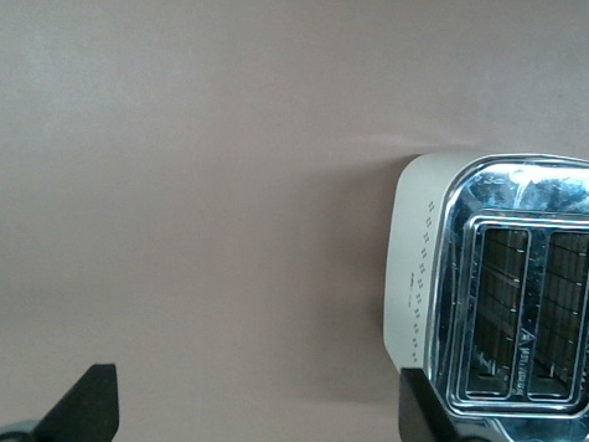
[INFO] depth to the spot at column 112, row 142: 0.522 m.
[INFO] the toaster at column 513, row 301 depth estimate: 0.388 m.
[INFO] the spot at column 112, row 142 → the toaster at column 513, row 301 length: 0.428 m.
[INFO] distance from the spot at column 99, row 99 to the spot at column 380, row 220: 0.337 m.
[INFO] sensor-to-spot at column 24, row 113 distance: 0.513 m.
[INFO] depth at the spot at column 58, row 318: 0.552 m.
